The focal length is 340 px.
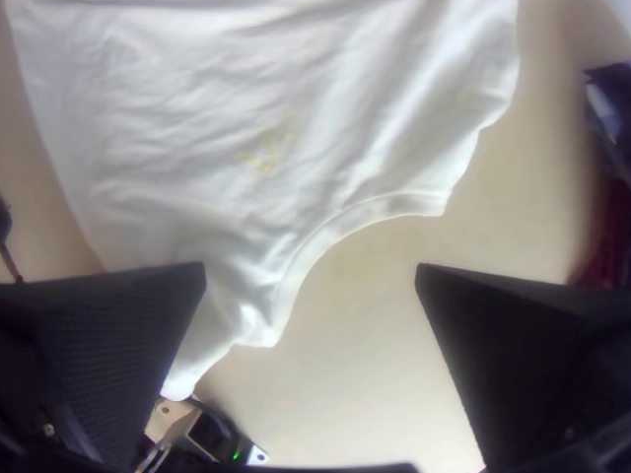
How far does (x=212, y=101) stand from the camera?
26.0cm

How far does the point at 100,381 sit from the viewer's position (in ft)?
0.19

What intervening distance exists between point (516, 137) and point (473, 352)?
0.821 ft

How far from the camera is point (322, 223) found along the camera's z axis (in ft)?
0.88

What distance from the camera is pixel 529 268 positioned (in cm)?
26.4

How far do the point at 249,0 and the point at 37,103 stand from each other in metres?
0.27

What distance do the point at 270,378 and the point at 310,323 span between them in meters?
0.07

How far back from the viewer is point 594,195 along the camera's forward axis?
25.4 centimetres

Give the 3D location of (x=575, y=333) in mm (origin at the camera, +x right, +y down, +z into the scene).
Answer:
(45, 19, 44)

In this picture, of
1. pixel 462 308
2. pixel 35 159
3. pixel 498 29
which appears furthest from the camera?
pixel 35 159

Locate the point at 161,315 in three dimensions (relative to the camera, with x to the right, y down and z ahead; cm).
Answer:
(-4.0, 2.2, 8.1)

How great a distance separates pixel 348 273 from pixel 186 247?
0.14 m

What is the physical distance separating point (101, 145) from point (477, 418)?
34.1cm

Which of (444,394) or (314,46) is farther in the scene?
(444,394)

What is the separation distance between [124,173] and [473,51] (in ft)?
1.10

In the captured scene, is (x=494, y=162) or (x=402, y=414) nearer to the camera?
(x=494, y=162)

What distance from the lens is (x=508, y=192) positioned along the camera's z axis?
0.26 m

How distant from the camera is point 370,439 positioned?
288 mm

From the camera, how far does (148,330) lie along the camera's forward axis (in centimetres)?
7.6

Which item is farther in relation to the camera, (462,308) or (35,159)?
(35,159)

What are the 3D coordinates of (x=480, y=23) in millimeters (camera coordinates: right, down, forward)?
(156, -191, 240)

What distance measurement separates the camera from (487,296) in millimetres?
71

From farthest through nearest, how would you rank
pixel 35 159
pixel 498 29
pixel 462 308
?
1. pixel 35 159
2. pixel 498 29
3. pixel 462 308
